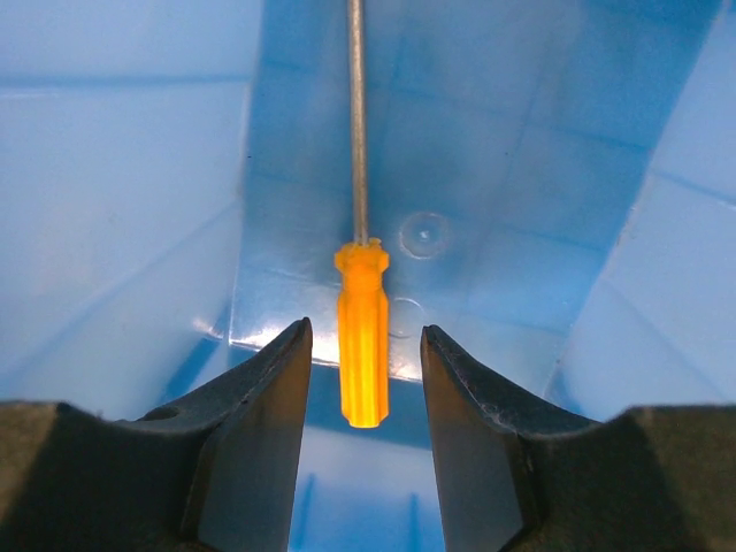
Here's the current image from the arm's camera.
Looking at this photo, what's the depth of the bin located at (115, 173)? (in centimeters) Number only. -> 15.2
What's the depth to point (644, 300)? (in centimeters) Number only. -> 13.7
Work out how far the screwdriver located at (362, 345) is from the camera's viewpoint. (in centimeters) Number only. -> 14.9
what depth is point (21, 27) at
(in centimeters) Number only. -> 13.5
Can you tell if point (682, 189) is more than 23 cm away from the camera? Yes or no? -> No
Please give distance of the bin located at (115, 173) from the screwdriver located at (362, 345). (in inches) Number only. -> 4.0
